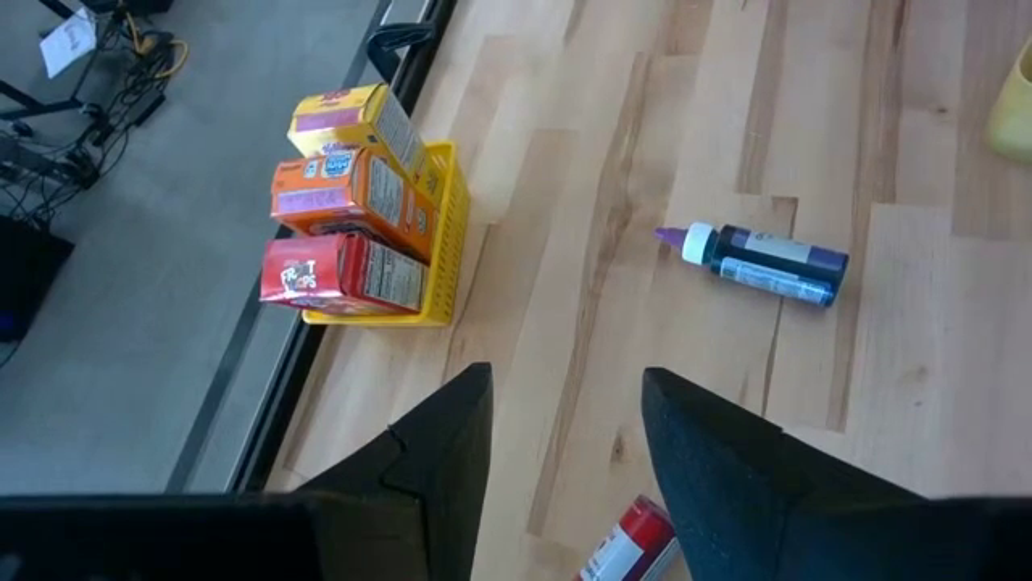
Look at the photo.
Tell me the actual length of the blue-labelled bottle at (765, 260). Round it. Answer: 0.12 meters
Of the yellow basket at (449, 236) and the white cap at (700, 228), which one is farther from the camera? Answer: The yellow basket
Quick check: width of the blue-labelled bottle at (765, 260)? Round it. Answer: 0.03 meters
